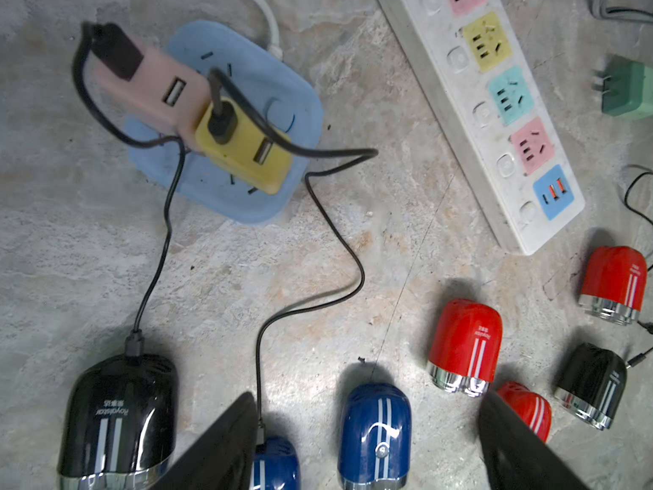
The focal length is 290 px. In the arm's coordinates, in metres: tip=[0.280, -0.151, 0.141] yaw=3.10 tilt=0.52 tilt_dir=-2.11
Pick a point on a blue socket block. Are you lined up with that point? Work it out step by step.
Blue socket block: at (274, 85)
Going straight down, the gripper lands at: (323, 310)
Offset right in the picture ≈ -0.034 m
Offset up in the picture ≈ 0.143 m
Picture right, in the arm's axes = (cos(yaw), sin(yaw)) = (cos(3.10), sin(3.10)) = (-0.999, 0.042)
Picture up, in the arm's axes = (-sin(yaw), cos(yaw)) = (-0.042, -0.999)
Move = offset right × picture right + offset up × picture up = -0.034 × (-0.999, 0.042) + 0.143 × (-0.042, -0.999) = (0.028, -0.144) m
Goal = tip + move = (0.280, -0.151) + (0.028, -0.144) = (0.308, -0.295) m
Distance to move = √(0.028² + (-0.144)²) = 0.147 m
Lined up (within 0.02 m)? 0.147 ≥ 0.02, so no
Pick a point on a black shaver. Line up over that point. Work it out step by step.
Black shaver: at (117, 420)
Going straight down, the gripper lands at: (323, 310)
Offset right in the picture ≈ -0.121 m
Offset up in the picture ≈ -0.046 m
Picture right, in the arm's axes = (cos(yaw), sin(yaw)) = (cos(3.10), sin(3.10)) = (-0.999, 0.042)
Picture up, in the arm's axes = (-sin(yaw), cos(yaw)) = (-0.042, -0.999)
Move = offset right × picture right + offset up × picture up = -0.121 × (-0.999, 0.042) + (-0.046) × (-0.042, -0.999) = (0.123, 0.041) m
Goal = tip + move = (0.280, -0.151) + (0.123, 0.041) = (0.403, -0.110) m
Distance to move = √(0.123² + 0.041²) = 0.130 m
Lined up to begin with (within 0.02 m)? 0.130 ≥ 0.02, so no
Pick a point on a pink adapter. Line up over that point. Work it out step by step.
Pink adapter: at (151, 85)
Going straight down, the gripper lands at: (323, 310)
Offset right in the picture ≈ -0.083 m
Offset up in the picture ≈ 0.114 m
Picture right, in the arm's axes = (cos(yaw), sin(yaw)) = (cos(3.10), sin(3.10)) = (-0.999, 0.042)
Picture up, in the arm's axes = (-sin(yaw), cos(yaw)) = (-0.042, -0.999)
Move = offset right × picture right + offset up × picture up = -0.083 × (-0.999, 0.042) + 0.114 × (-0.042, -0.999) = (0.078, -0.117) m
Goal = tip + move = (0.280, -0.151) + (0.078, -0.117) = (0.358, -0.268) m
Distance to move = √(0.078² + (-0.117)²) = 0.141 m
Lined up to begin with (within 0.02 m)? 0.141 ≥ 0.02, so no
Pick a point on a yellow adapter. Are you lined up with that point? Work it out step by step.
Yellow adapter: at (248, 157)
Going straight down, the gripper lands at: (323, 310)
Offset right in the picture ≈ -0.044 m
Offset up in the picture ≈ 0.087 m
Picture right, in the arm's axes = (cos(yaw), sin(yaw)) = (cos(3.10), sin(3.10)) = (-0.999, 0.042)
Picture up, in the arm's axes = (-sin(yaw), cos(yaw)) = (-0.042, -0.999)
Move = offset right × picture right + offset up × picture up = -0.044 × (-0.999, 0.042) + 0.087 × (-0.042, -0.999) = (0.040, -0.089) m
Goal = tip + move = (0.280, -0.151) + (0.040, -0.089) = (0.320, -0.240) m
Distance to move = √(0.040² + (-0.089)²) = 0.098 m
Lined up (within 0.02 m)? 0.098 ≥ 0.02, so no
